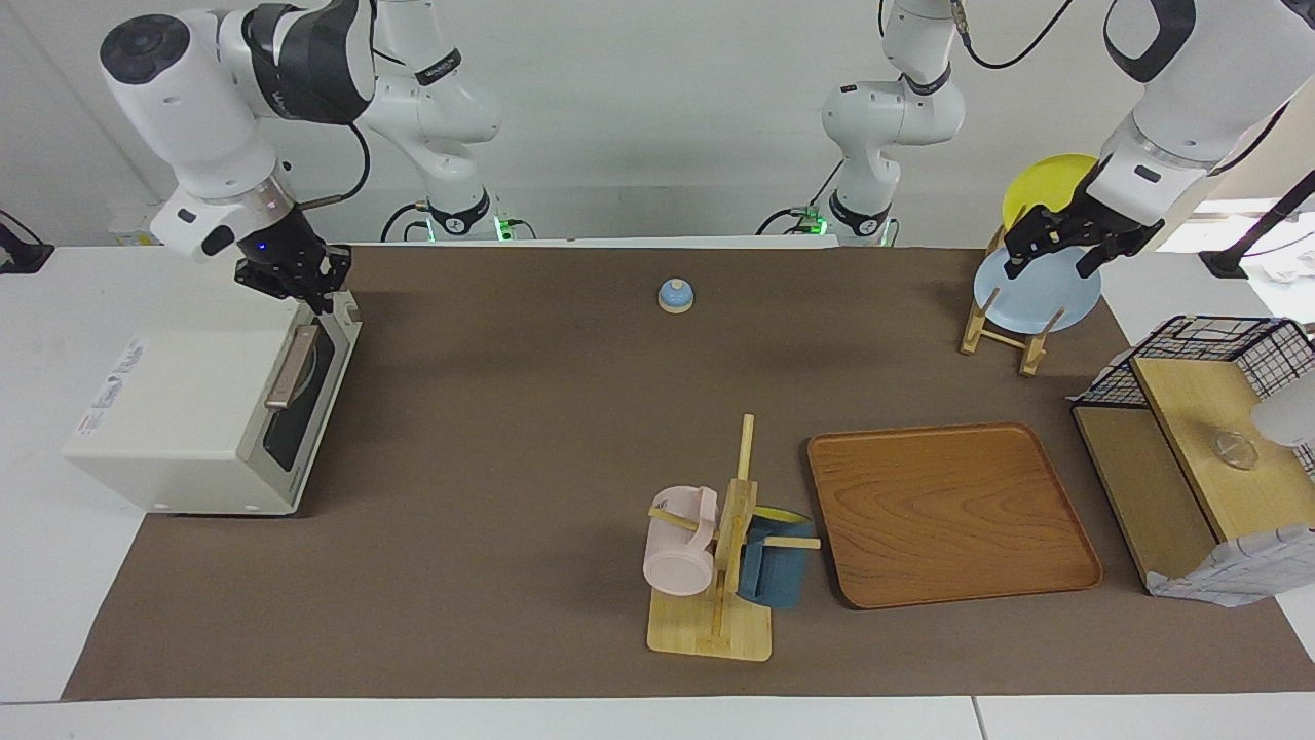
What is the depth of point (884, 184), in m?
1.222
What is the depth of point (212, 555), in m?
0.877
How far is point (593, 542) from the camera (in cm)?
89.9
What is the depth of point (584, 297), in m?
1.170
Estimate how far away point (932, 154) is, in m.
1.845
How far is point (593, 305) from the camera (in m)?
1.158
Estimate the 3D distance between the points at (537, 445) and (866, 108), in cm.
80.6
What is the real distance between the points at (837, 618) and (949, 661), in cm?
14.4
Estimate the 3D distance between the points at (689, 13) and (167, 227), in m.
1.255
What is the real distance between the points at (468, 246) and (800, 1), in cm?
96.6
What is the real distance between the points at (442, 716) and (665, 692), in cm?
27.3
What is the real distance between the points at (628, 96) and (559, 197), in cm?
40.0
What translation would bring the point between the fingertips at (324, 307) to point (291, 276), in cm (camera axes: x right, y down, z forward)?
0.2, -2.8, -7.6
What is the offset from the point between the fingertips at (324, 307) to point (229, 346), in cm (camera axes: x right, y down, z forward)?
-13.8, 4.9, 2.7
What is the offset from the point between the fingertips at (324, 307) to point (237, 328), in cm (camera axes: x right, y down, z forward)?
-14.1, 2.3, 4.6
